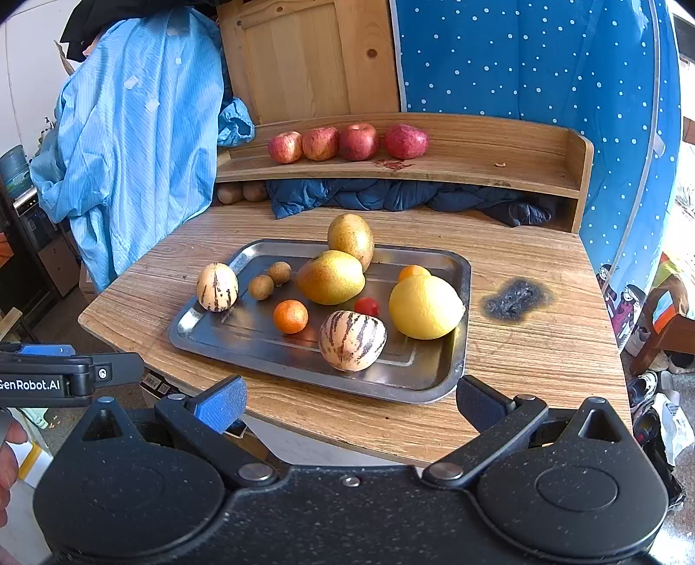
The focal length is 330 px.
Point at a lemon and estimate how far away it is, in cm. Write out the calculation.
Position in the image: (425, 307)
Endpoints: (393, 322), (455, 291)
Size in the image = sqrt((455 - 393)**2 + (322 - 291)**2) = 69 px
Real size ~ 5.8 cm
Distance = focal length * real size / size in the image = 330 * 5.8 / 69 = 27.7 cm
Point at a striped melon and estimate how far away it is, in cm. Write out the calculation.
Position in the image: (351, 338)
Endpoints: (319, 333), (381, 350)
Size in the image = sqrt((381 - 319)**2 + (350 - 333)**2) = 64 px
Real size ~ 4.9 cm
Distance = focal length * real size / size in the image = 330 * 4.9 / 64 = 25.3 cm
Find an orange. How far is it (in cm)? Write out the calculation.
Position in the image: (290, 316)
Endpoints: (273, 317), (308, 317)
Size in the image = 308 - 273 = 35 px
Real size ~ 3.4 cm
Distance = focal length * real size / size in the image = 330 * 3.4 / 35 = 32.1 cm
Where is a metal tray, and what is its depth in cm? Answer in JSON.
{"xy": [413, 371], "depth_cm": 26.0}
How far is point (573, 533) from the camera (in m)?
0.032
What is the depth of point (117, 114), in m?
0.385
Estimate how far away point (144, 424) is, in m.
0.073
